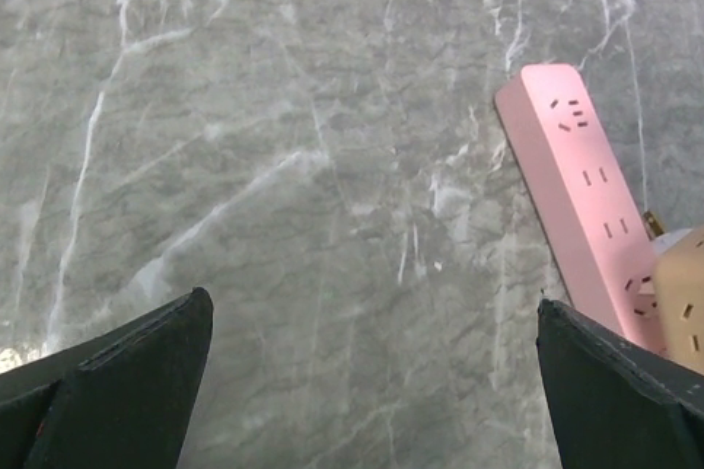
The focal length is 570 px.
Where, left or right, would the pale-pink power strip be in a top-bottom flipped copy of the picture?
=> right
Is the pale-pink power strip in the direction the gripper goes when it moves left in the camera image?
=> no
